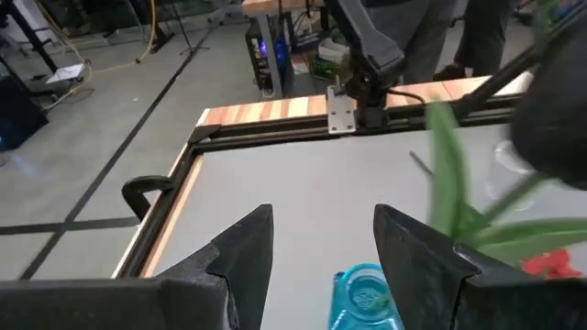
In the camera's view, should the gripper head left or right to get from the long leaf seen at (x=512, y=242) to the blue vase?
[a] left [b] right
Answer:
[a] left
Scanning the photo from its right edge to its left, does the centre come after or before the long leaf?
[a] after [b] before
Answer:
[a] after
